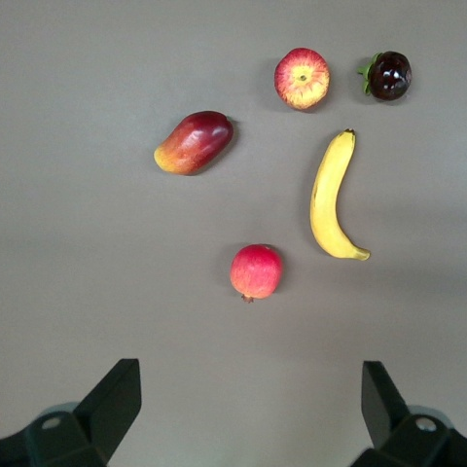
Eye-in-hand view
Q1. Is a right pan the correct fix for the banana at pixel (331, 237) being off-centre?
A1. yes

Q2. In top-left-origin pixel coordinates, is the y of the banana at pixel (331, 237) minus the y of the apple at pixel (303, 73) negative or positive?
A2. positive

